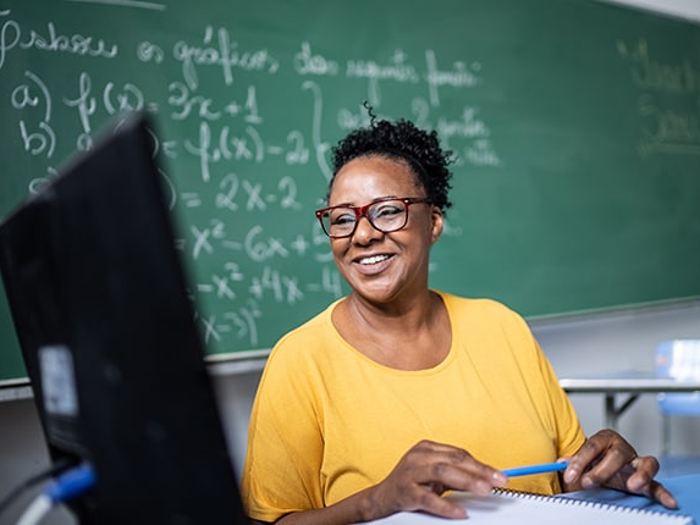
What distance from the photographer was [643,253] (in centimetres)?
328

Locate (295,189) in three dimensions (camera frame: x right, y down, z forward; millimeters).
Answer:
(-166, -219, 2250)

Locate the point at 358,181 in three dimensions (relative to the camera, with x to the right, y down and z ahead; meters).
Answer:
(0.02, -0.15, 1.41)

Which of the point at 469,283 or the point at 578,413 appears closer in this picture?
the point at 469,283

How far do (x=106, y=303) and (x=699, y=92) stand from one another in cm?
376

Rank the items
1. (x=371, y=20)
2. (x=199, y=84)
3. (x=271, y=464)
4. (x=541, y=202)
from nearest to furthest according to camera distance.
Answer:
1. (x=271, y=464)
2. (x=199, y=84)
3. (x=371, y=20)
4. (x=541, y=202)

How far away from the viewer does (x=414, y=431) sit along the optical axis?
1.27 metres

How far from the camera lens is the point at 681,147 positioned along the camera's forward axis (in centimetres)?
350

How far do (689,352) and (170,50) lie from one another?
199 cm

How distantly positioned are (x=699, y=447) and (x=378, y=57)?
2.64 m

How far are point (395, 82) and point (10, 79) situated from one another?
4.01 ft

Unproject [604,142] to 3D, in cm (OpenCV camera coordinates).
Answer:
(108, -51, 318)

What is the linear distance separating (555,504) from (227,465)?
0.55 m

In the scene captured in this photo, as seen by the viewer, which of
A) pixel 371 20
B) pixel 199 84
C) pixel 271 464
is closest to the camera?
pixel 271 464

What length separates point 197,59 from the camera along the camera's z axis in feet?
6.79

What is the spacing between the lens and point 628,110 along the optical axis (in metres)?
3.29

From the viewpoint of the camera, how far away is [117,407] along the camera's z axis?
0.49 metres

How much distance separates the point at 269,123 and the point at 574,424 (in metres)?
1.26

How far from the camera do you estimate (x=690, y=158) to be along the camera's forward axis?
3546 millimetres

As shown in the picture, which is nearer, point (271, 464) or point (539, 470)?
point (539, 470)

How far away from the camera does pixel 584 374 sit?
3242 mm

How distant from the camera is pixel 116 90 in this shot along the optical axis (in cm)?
193

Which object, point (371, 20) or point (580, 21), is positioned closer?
point (371, 20)
